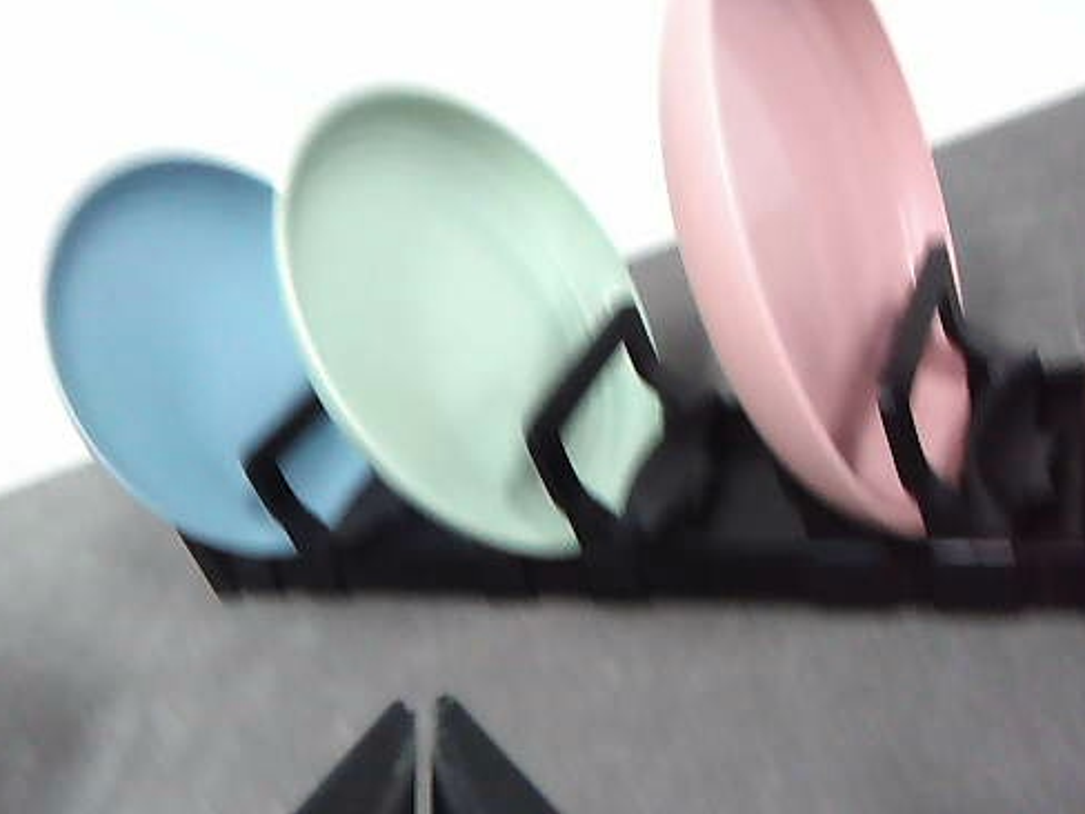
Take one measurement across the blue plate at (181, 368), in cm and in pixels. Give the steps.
Real size ≈ 18.9 cm
Edge pixels: (143, 166), (211, 542)
Size in pixels = √((211 − 143)² + (542 − 166)²) = 382 px
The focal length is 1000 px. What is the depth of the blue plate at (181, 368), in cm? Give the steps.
Distance = focal length × real size ÷ size in pixels = 1000 × 18.9 ÷ 382 = 49.5 cm
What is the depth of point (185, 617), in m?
0.525
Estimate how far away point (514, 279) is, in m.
0.459
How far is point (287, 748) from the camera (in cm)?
39.3
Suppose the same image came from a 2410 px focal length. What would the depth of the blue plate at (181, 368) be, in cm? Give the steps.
Distance = focal length × real size ÷ size in pixels = 2410 × 18.9 ÷ 382 = 119.2 cm
